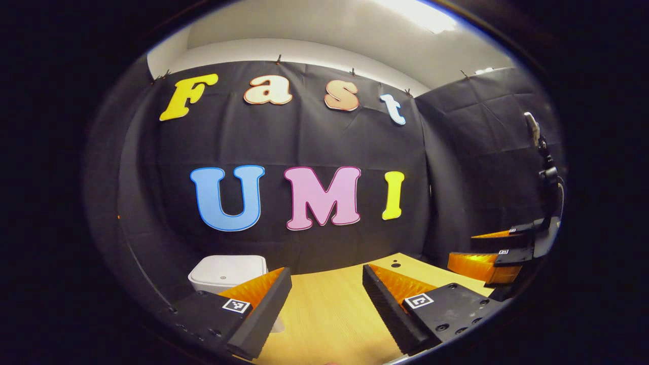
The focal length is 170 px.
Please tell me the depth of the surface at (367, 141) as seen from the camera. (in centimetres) The surface at (367, 141) sits about 80 centimetres away.
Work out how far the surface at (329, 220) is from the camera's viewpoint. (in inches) 29 inches.
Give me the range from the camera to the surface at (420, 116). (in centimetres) 99 centimetres from the camera.
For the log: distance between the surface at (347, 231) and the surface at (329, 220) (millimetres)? That's roughly 122 millimetres.
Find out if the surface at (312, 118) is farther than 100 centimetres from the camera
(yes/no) No.
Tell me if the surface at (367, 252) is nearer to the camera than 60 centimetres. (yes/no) No.
